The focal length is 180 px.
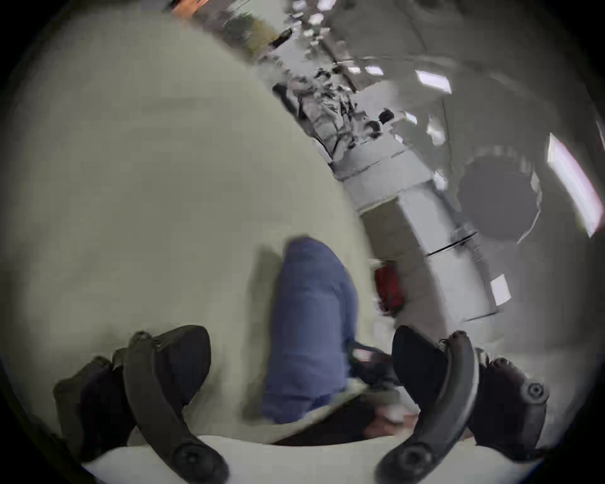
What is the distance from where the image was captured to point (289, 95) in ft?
8.814

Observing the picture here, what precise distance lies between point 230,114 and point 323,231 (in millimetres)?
317

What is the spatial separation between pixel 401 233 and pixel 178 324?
1272 mm

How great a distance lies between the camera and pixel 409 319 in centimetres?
80.4

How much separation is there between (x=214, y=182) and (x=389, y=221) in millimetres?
1277

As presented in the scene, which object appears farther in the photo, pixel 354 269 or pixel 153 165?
pixel 354 269

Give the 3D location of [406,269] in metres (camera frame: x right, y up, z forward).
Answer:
(0.628, -0.165, 0.960)

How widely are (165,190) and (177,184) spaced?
0.046 feet

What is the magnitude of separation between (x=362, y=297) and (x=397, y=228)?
81.3 cm

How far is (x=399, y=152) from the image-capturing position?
2987mm

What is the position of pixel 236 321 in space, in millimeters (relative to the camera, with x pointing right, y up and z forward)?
(-53, -64, 130)

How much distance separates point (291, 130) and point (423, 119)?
865.7 cm

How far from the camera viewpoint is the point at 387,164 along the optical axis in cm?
301.6

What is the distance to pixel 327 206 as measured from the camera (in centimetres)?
54.9

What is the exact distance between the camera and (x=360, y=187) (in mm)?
3155

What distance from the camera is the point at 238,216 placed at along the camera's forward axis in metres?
0.180

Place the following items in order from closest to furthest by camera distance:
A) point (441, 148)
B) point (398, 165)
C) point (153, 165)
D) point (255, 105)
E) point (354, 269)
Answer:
point (153, 165) < point (255, 105) < point (354, 269) < point (398, 165) < point (441, 148)

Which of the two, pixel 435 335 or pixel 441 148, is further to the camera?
pixel 441 148

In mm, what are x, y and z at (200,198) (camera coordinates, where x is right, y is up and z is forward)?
(-93, 40, 143)

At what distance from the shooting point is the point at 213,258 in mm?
134

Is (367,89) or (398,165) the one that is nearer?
(398,165)

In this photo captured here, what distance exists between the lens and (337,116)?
10.215 feet

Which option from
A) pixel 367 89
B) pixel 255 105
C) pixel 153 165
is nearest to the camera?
pixel 153 165
